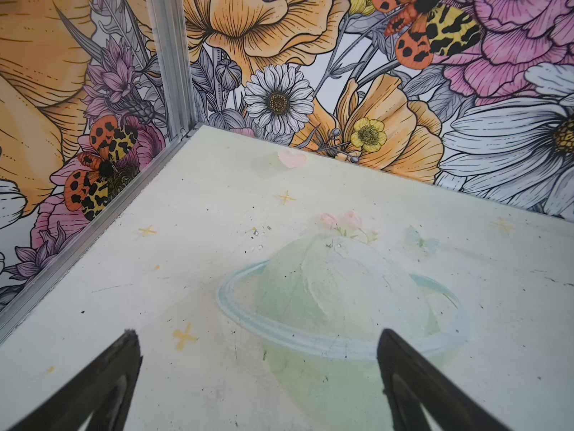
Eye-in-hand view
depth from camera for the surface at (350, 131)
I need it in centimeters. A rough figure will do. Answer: ~44 centimeters
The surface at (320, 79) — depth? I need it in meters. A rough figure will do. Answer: ~0.39 meters
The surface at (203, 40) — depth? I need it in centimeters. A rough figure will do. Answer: ~39 centimeters
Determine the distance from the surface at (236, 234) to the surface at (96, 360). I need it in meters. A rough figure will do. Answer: ~0.24 meters
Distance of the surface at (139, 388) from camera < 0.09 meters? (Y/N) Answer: N
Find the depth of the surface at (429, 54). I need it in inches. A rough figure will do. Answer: ~14 inches
